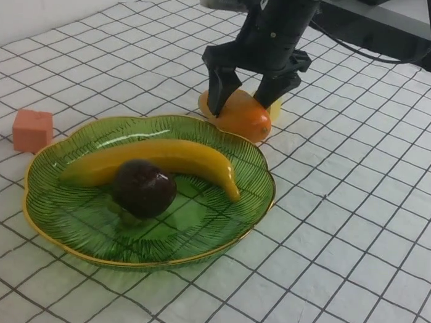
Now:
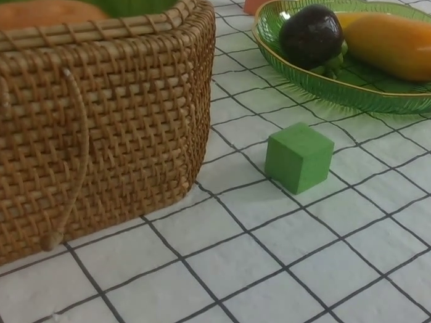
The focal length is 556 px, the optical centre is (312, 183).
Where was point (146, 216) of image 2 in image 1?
out of view
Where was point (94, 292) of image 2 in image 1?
out of view
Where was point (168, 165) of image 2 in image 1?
out of view
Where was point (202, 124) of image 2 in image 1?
out of view
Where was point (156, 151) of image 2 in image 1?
out of view
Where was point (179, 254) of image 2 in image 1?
out of view
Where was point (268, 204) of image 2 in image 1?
out of view
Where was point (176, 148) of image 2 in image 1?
out of view
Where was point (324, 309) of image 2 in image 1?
out of view
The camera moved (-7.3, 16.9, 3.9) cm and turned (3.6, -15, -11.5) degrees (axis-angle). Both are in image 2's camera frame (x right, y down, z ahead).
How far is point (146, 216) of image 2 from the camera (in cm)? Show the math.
Match in image 1: out of view, so can't triangulate
Depth ~ 35.9 cm
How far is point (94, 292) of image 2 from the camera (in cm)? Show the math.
Match in image 1: out of view, so can't triangulate
Depth ~ 30.2 cm
